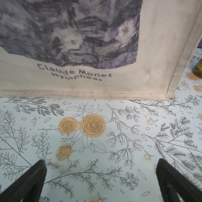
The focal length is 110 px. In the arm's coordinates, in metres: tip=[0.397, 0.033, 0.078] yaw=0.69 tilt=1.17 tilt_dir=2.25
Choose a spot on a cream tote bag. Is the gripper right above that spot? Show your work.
Cream tote bag: at (76, 83)
Spot straight below the gripper: (97, 177)
Error right in the image: about -0.038 m
Error up in the image: about 0.119 m
Image right, in the arm's axes = (cos(yaw), sin(yaw)) = (cos(0.69), sin(0.69)) = (0.771, 0.637)
Image up, in the arm's axes = (-sin(yaw), cos(yaw)) = (-0.637, 0.771)
Move = error right * image right + error up * image up = -0.038 * (0.771, 0.637) + 0.119 * (-0.637, 0.771) = (-0.105, 0.068) m
Target = tip + move = (0.397, 0.033) + (-0.105, 0.068) = (0.292, 0.101) m
Distance to move = sqrt((-0.105)^2 + 0.068^2) = 0.125 m
Lined up (within 0.02 m)? 0.125 >= 0.02, so no
